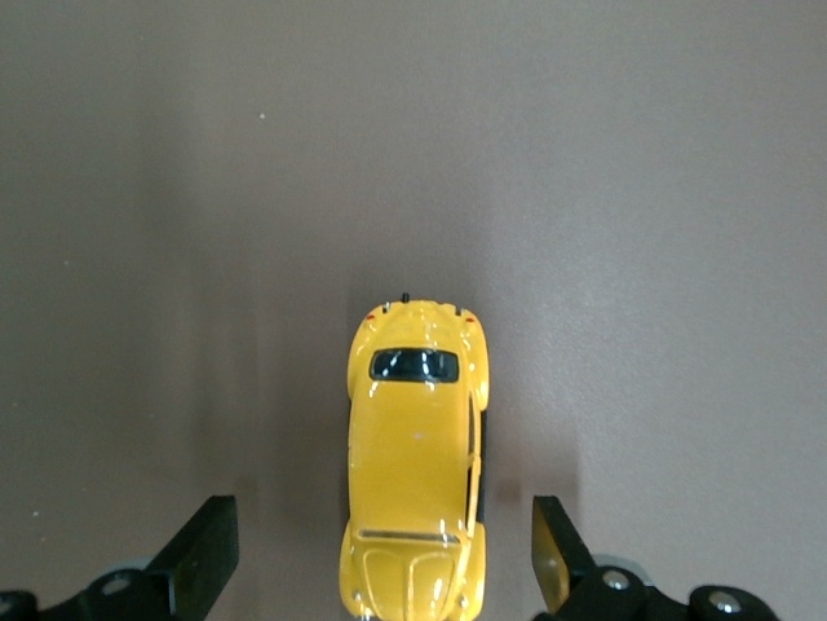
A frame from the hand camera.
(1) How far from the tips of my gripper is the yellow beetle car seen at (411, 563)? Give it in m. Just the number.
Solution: 0.024
